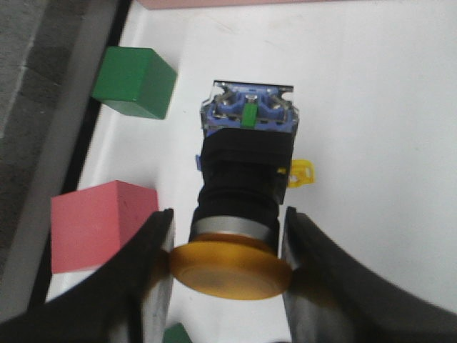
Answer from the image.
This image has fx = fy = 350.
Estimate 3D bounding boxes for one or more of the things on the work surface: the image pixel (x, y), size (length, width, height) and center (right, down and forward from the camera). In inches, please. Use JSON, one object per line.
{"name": "green block", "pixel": [131, 81], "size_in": [2.1, 1.9, 2.0], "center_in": [-3.2, -3.1, 12.7]}

